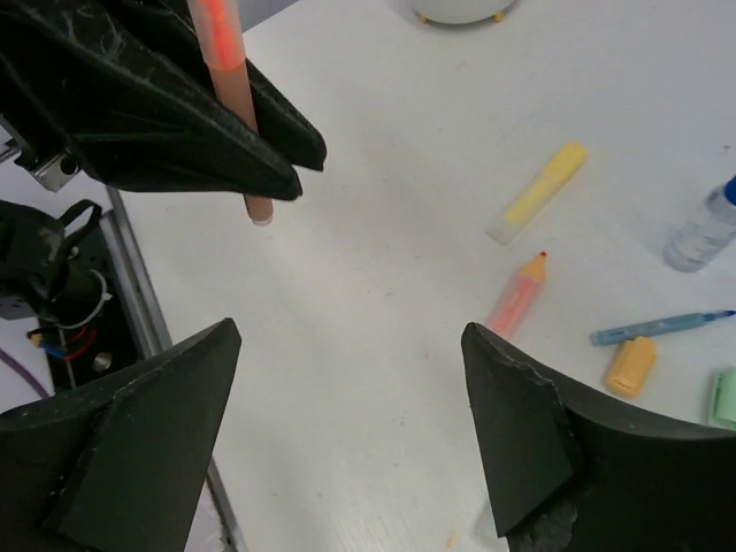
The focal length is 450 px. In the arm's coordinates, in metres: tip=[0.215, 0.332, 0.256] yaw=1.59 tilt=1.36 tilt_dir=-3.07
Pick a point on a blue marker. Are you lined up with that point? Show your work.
Blue marker: at (691, 321)
Where the gripper would land if it went straight down: (424, 436)
Gap right in the picture ≈ 0.209 m
Gap up in the picture ≈ 0.078 m
Picture right, in the arm's axes = (cos(yaw), sin(yaw)) = (cos(1.59), sin(1.59)) = (-0.019, 1.000)
Picture up, in the arm's axes = (-sin(yaw), cos(yaw)) = (-1.000, -0.019)
Move = gap right * picture right + gap up * picture up = 0.209 * (-0.019, 1.000) + 0.078 * (-1.000, -0.019) = (-0.082, 0.208) m
Goal = tip + move = (0.215, 0.332) + (-0.082, 0.208) = (0.133, 0.540) m
Length of the move = sqrt((-0.082)^2 + 0.208^2) = 0.224 m
Lined up (within 0.02 m)? 0.224 >= 0.02, so no
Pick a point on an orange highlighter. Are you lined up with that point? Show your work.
Orange highlighter: at (522, 290)
Where the gripper would land if it went straight down: (424, 436)
Gap right in the picture ≈ 0.088 m
Gap up in the picture ≈ 0.112 m
Picture right, in the arm's axes = (cos(yaw), sin(yaw)) = (cos(1.59), sin(1.59)) = (-0.019, 1.000)
Picture up, in the arm's axes = (-sin(yaw), cos(yaw)) = (-1.000, -0.019)
Move = gap right * picture right + gap up * picture up = 0.088 * (-0.019, 1.000) + 0.112 * (-1.000, -0.019) = (-0.114, 0.086) m
Goal = tip + move = (0.215, 0.332) + (-0.114, 0.086) = (0.101, 0.418) m
Length of the move = sqrt((-0.114)^2 + 0.086^2) = 0.143 m
Lined up (within 0.02 m)? 0.143 >= 0.02, so no
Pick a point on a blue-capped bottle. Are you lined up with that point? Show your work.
Blue-capped bottle: at (704, 236)
Where the gripper would land if it went straight down: (424, 436)
Gap right in the picture ≈ 0.212 m
Gap up in the picture ≈ 0.125 m
Picture right, in the arm's axes = (cos(yaw), sin(yaw)) = (cos(1.59), sin(1.59)) = (-0.019, 1.000)
Picture up, in the arm's axes = (-sin(yaw), cos(yaw)) = (-1.000, -0.019)
Move = gap right * picture right + gap up * picture up = 0.212 * (-0.019, 1.000) + 0.125 * (-1.000, -0.019) = (-0.129, 0.210) m
Goal = tip + move = (0.215, 0.332) + (-0.129, 0.210) = (0.086, 0.542) m
Length of the move = sqrt((-0.129)^2 + 0.210^2) = 0.246 m
Lined up (within 0.02 m)? 0.246 >= 0.02, so no
